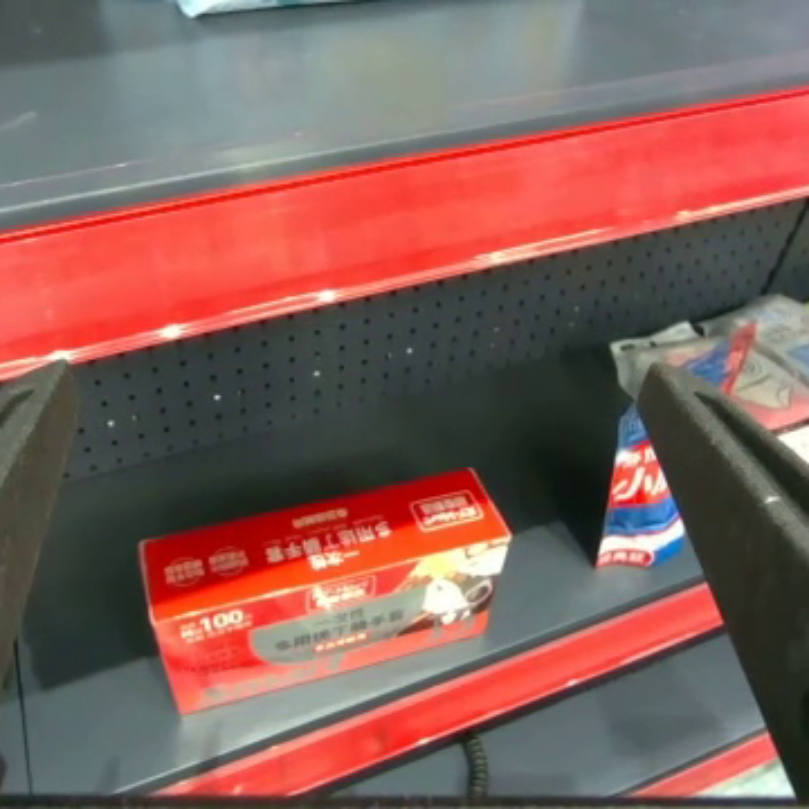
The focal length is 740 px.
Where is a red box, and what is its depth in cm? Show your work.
Position in the image: (326, 589)
Edges: (153, 630), (508, 549)
Span in pixels = √((508 - 153)² + (630 - 549)²) = 364 px
True span ≈ 23.5 cm
Depth = focal length · true span / span in pixels = 740 · 23.5 / 364 = 47.8 cm
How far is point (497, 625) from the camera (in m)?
0.571
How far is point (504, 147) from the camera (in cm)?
23.4
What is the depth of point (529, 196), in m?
0.242
